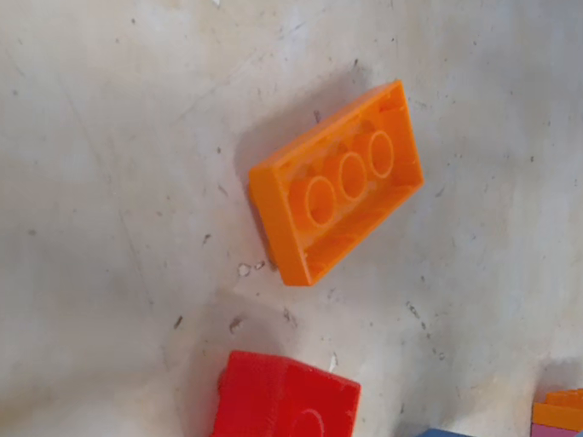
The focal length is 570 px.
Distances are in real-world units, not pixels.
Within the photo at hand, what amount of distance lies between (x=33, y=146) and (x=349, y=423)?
0.098m

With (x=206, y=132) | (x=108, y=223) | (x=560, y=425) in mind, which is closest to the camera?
(x=108, y=223)

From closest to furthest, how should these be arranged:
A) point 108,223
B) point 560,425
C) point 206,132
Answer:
point 108,223, point 206,132, point 560,425

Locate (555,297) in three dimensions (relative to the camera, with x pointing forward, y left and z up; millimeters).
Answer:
(321, -132, -41)

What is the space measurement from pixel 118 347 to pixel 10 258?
3.1cm

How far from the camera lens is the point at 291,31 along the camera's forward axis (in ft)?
0.559

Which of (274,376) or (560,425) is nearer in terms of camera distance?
(274,376)

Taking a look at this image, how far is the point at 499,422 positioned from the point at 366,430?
0.344ft

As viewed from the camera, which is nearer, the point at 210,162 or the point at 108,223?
the point at 108,223

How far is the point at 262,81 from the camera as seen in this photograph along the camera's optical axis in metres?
0.160

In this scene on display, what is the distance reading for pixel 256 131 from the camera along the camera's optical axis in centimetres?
15.8

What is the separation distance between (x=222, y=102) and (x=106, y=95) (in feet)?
0.112

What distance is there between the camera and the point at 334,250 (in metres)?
0.163

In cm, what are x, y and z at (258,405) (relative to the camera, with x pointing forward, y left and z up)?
(12.9, 0.8, -4.1)

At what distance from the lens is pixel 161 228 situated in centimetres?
13.2

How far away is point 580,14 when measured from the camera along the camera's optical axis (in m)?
0.345

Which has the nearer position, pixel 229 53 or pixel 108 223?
pixel 108 223

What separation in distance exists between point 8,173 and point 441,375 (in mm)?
180

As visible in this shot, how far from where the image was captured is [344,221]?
173 mm

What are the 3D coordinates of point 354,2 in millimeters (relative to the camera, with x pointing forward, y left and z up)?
(194, -17, 60)

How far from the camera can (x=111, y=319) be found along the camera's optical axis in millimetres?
120

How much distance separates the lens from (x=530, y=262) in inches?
11.68
